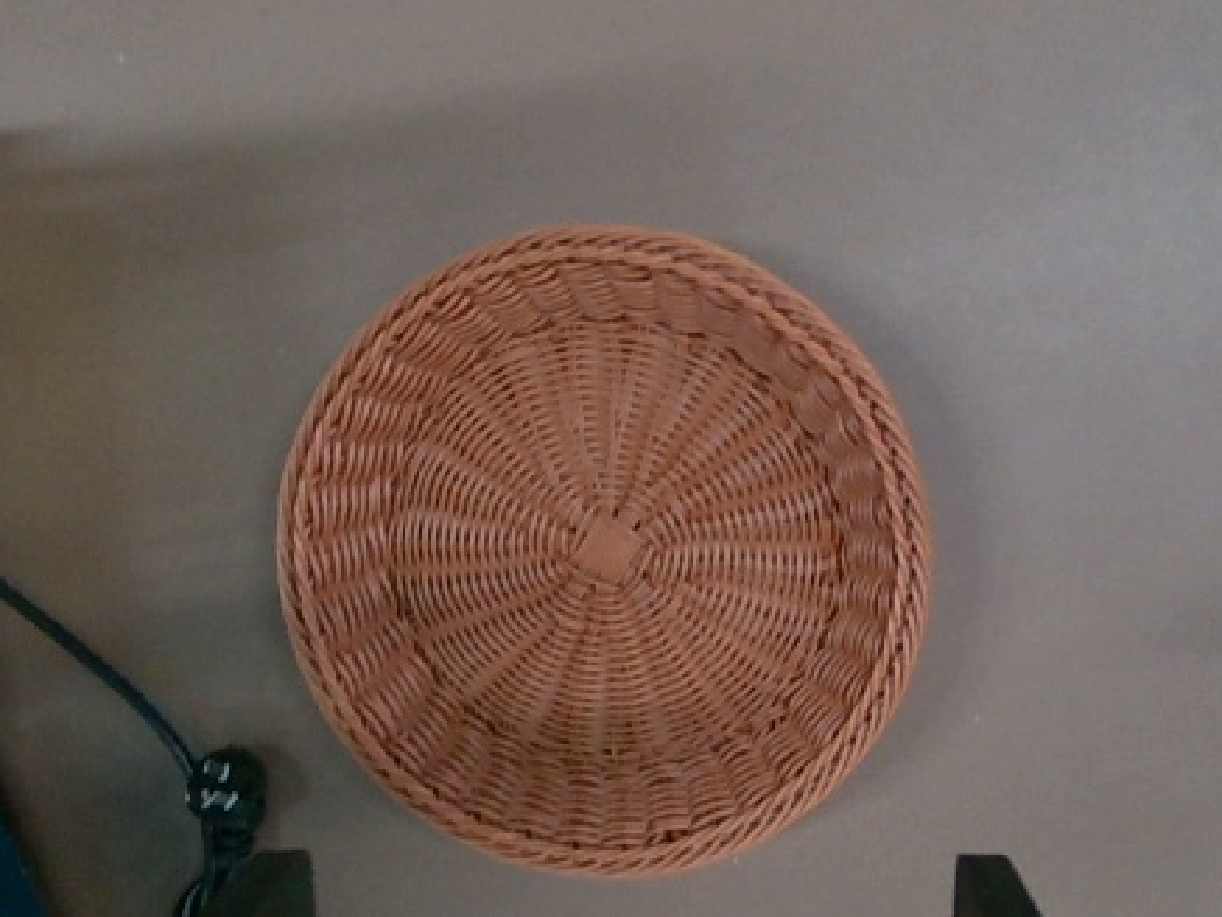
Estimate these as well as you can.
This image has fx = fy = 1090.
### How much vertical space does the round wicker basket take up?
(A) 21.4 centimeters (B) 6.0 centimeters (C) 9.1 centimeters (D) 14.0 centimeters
B

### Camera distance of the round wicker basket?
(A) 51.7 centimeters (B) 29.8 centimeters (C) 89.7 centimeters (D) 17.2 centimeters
A

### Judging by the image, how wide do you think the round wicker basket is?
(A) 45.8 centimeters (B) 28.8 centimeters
B

